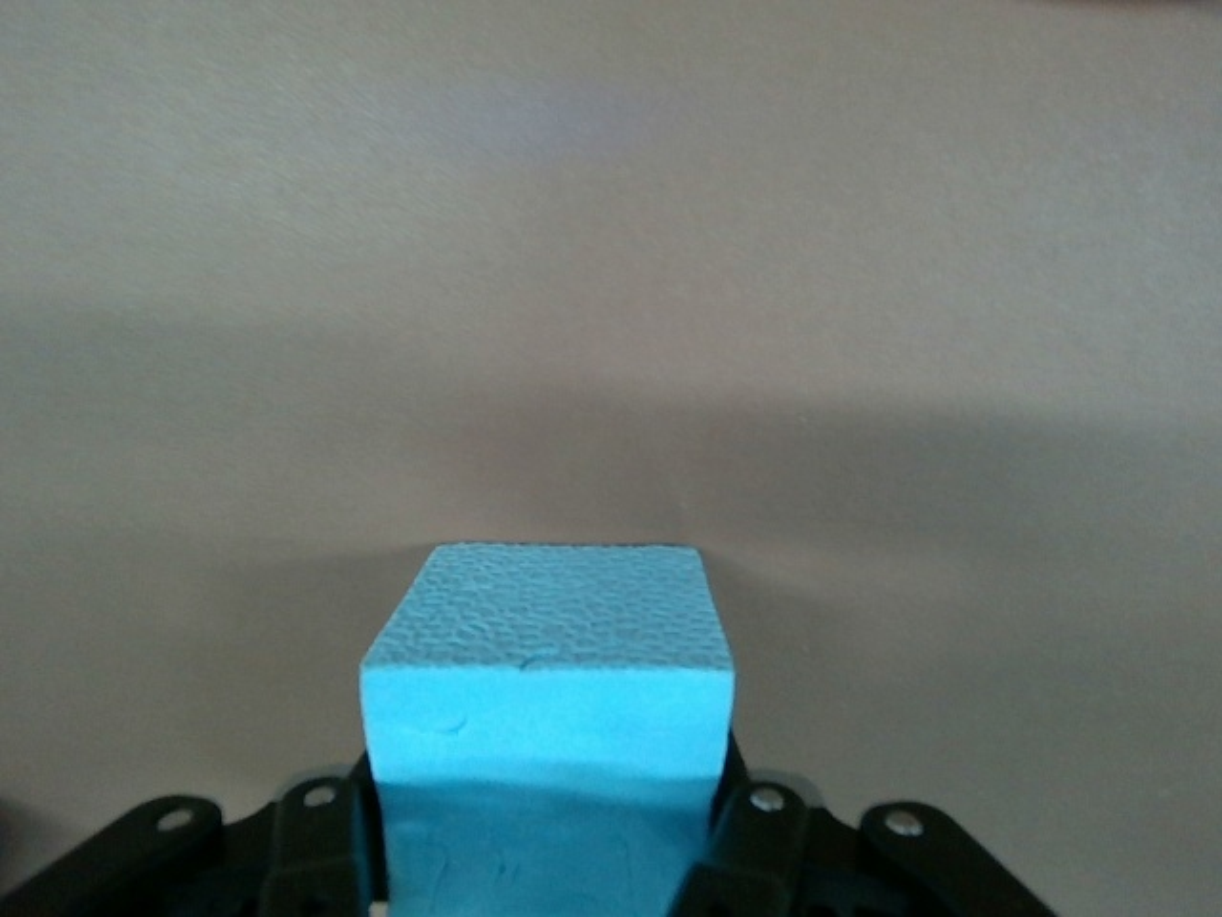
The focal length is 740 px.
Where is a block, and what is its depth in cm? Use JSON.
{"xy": [548, 682], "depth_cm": 11.4}
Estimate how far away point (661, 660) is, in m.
0.117
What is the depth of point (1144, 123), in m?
0.150
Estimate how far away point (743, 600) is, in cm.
17.1
